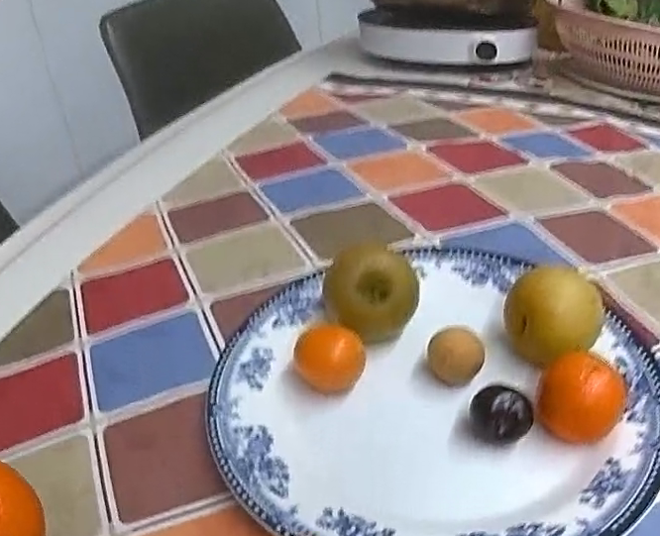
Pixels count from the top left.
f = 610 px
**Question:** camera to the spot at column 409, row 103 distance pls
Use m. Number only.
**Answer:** 0.665

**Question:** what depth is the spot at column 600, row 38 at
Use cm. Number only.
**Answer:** 64.7

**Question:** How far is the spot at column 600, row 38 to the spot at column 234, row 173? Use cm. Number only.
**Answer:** 46.1

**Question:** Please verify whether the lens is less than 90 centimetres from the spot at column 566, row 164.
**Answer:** yes

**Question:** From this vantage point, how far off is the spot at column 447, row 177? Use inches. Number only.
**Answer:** 19.3

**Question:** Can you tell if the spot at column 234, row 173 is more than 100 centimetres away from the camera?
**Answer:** no

